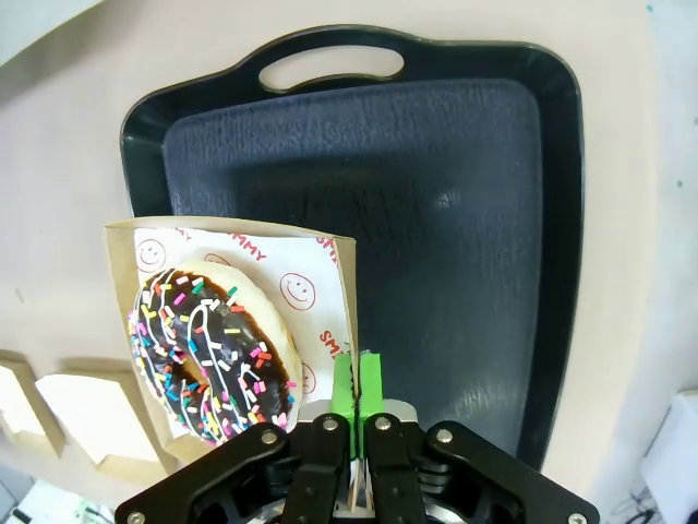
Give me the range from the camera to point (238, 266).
154 mm
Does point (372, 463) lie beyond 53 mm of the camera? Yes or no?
Yes
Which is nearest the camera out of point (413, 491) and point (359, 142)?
Point (413, 491)
